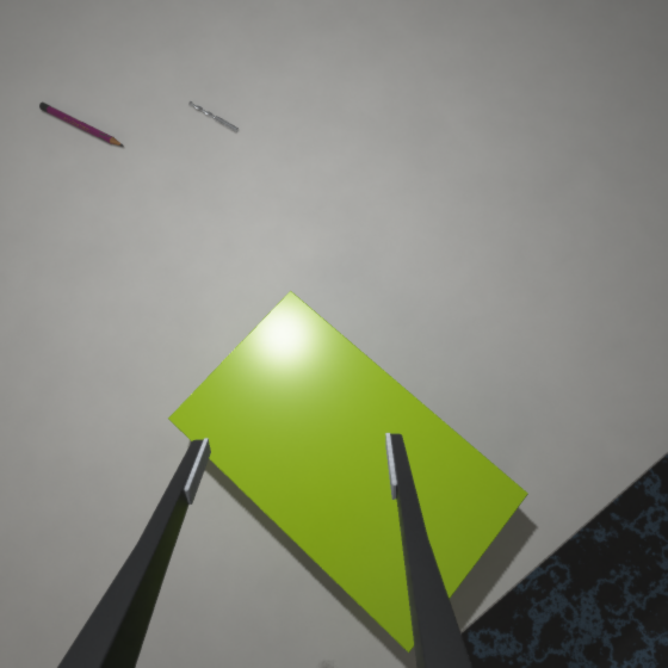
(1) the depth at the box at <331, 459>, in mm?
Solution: 356 mm
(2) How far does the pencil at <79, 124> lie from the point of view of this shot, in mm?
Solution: 497 mm
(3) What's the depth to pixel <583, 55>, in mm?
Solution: 523 mm
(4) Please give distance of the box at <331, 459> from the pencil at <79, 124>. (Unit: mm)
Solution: 426 mm
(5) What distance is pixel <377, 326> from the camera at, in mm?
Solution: 449 mm
